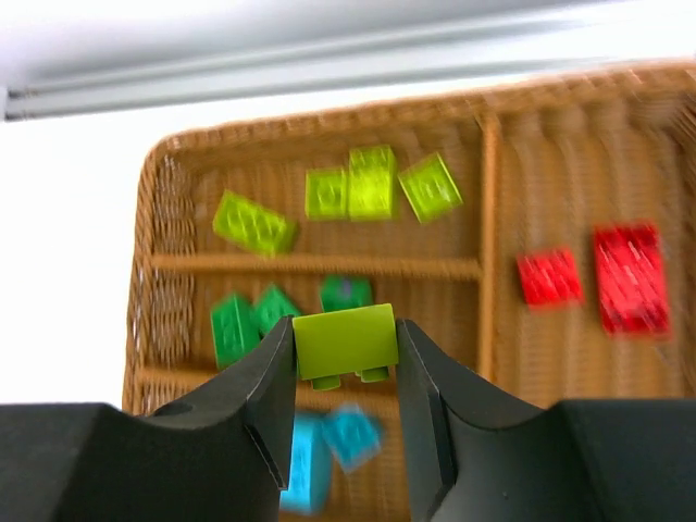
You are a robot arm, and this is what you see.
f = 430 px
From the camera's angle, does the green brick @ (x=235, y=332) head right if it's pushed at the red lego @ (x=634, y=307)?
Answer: yes
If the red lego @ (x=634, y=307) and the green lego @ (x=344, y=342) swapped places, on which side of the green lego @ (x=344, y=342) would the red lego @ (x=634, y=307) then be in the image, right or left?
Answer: left
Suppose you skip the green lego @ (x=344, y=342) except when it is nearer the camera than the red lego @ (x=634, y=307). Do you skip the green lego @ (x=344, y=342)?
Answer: no
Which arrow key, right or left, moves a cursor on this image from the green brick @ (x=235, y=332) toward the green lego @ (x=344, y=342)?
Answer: right
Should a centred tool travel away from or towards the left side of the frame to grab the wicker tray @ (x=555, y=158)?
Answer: away from
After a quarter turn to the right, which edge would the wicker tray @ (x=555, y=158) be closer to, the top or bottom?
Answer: bottom
